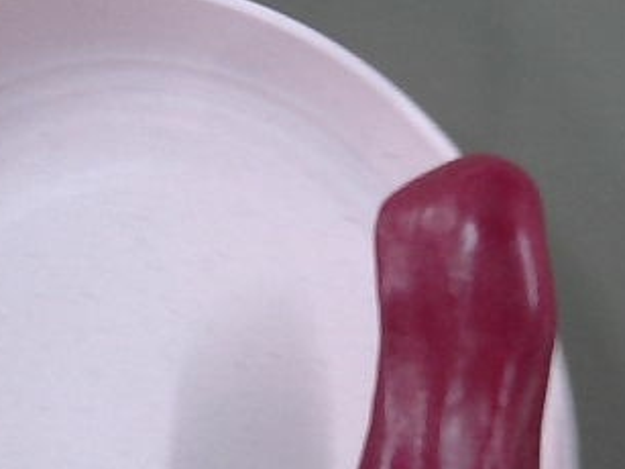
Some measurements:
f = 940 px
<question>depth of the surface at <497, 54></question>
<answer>8.7 in</answer>
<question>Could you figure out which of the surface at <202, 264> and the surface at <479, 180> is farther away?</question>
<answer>the surface at <202, 264></answer>
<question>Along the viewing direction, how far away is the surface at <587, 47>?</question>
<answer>8.6 in</answer>
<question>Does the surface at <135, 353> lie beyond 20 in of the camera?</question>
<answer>no</answer>
